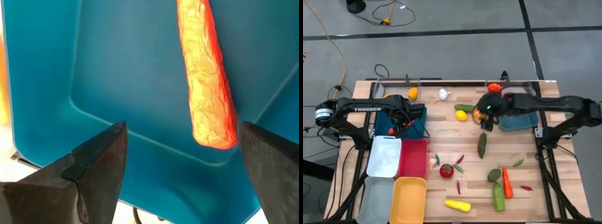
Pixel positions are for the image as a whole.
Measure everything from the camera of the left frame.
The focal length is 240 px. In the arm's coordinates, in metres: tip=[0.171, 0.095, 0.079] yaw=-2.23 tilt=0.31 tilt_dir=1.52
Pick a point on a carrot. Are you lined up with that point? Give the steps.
Carrot: at (203, 67)
Spot straight below the gripper: (200, 74)
Gap right in the image ≈ 0.001 m
Gap up in the image ≈ 0.005 m
Image right, in the arm's axes = (cos(yaw), sin(yaw)) = (cos(-2.23), sin(-2.23)) = (-0.612, -0.790)
Image up, in the arm's axes = (-sin(yaw), cos(yaw)) = (0.790, -0.612)
Move = gap right × image right + gap up × image up = 0.001 × (-0.612, -0.790) + 0.005 × (0.790, -0.612) = (0.003, -0.004) m
New position = tip + move = (0.171, 0.095) + (0.003, -0.004) = (0.174, 0.091) m
Length of the move = √(0.003² + (-0.004)²) = 0.005 m
Lined up (within 0.02 m)? 0.005 < 0.02, so yes
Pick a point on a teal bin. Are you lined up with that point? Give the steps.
Teal bin: at (107, 45)
Spot straight below the gripper: (200, 74)
Gap right in the image ≈ -0.081 m
Gap up in the image ≈ 0.005 m
Image right, in the arm's axes = (cos(yaw), sin(yaw)) = (cos(-2.23), sin(-2.23)) = (-0.612, -0.790)
Image up, in the arm's axes = (-sin(yaw), cos(yaw)) = (0.790, -0.612)
Move = gap right × image right + gap up × image up = -0.081 × (-0.612, -0.790) + 0.005 × (0.790, -0.612) = (0.054, 0.061) m
New position = tip + move = (0.171, 0.095) + (0.054, 0.061) = (0.225, 0.156) m
Length of the move = √(0.054² + 0.061²) = 0.081 m
Lined up (within 0.02 m)? 0.081 ≥ 0.02, so no
